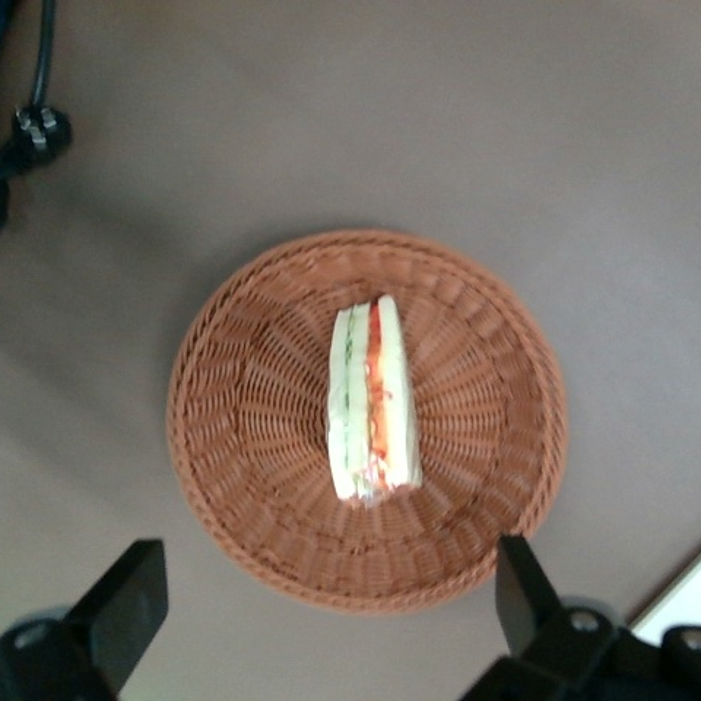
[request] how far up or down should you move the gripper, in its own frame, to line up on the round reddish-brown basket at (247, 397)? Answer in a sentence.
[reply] You'd move 30 mm down.
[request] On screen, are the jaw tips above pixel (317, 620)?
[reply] Yes.
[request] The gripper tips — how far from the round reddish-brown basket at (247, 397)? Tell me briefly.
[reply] Something like 322 mm.
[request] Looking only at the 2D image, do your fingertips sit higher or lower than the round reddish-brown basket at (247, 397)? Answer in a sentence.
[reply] The fingertips are lower in the 2D image.
